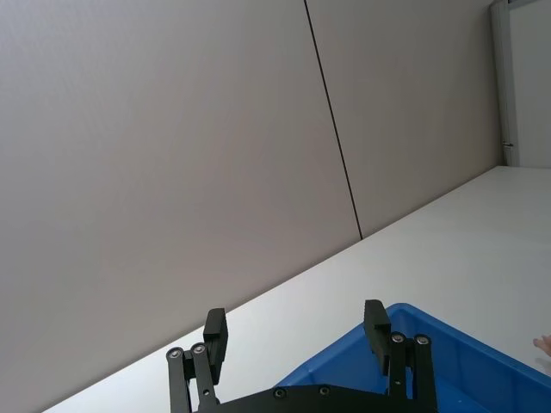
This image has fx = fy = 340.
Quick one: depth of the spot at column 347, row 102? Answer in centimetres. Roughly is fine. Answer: The spot at column 347, row 102 sits about 59 centimetres away.
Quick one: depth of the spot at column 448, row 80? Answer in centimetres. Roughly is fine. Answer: The spot at column 448, row 80 sits about 69 centimetres away.
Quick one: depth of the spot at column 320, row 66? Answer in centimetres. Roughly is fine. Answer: The spot at column 320, row 66 sits about 56 centimetres away.
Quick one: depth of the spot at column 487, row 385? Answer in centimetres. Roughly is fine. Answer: The spot at column 487, row 385 sits about 28 centimetres away.
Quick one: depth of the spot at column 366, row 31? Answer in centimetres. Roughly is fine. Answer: The spot at column 366, row 31 sits about 59 centimetres away.
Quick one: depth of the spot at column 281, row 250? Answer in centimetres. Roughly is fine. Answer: The spot at column 281, row 250 sits about 57 centimetres away.
